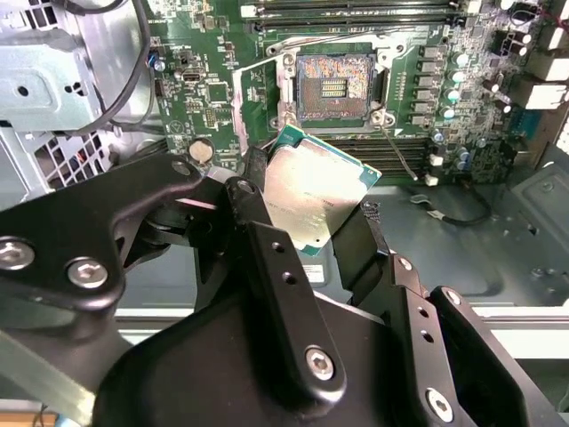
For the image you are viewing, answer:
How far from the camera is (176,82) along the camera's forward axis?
27.6 centimetres

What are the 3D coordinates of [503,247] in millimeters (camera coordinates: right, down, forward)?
(162, 27, 257)

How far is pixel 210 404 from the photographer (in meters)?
0.055

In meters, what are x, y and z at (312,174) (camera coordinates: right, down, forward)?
(0.012, -0.015, 0.141)

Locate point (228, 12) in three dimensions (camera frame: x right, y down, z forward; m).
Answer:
(-0.039, -0.141, 0.247)

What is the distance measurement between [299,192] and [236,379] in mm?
94

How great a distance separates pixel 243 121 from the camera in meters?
0.293

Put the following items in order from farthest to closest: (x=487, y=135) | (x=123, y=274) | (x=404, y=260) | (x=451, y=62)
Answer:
1. (x=487, y=135)
2. (x=451, y=62)
3. (x=404, y=260)
4. (x=123, y=274)

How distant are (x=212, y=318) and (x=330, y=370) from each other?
0.080 ft

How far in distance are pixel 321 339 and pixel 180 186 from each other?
58mm

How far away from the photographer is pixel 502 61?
0.856ft

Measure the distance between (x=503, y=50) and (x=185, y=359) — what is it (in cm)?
29.4

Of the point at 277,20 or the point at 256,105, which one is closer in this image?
the point at 277,20

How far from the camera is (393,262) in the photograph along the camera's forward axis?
120 millimetres

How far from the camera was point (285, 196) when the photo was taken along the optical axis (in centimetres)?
14.6

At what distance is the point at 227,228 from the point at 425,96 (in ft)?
0.756

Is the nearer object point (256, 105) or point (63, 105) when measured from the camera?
point (63, 105)

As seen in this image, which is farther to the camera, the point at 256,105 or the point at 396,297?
the point at 256,105

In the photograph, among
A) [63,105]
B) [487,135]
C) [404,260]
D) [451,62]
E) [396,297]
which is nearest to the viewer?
[396,297]

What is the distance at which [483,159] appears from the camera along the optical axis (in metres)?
0.310

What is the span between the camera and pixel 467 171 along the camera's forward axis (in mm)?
316

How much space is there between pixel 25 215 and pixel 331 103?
24.8cm

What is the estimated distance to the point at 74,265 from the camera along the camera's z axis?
0.062 metres
